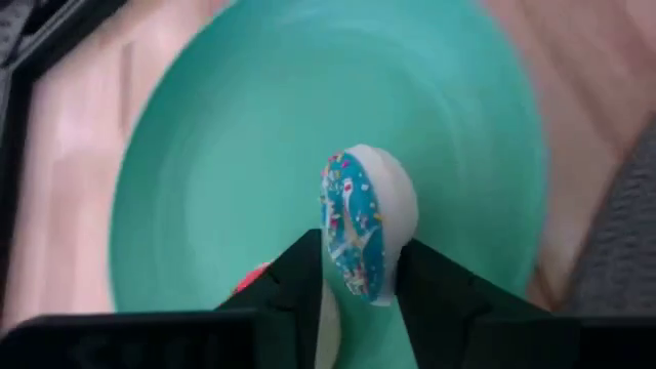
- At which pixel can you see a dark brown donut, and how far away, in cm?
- No dark brown donut in view, so I can't say.
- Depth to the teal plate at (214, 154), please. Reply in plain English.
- The range from the camera to the teal plate at (214, 154) is 18.6cm.
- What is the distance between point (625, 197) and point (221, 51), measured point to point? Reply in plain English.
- The distance of point (625, 197) from point (221, 51) is about 19.0cm.
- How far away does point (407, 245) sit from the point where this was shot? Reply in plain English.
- Relative to the camera, point (407, 245) sits at a depth of 9.2cm.
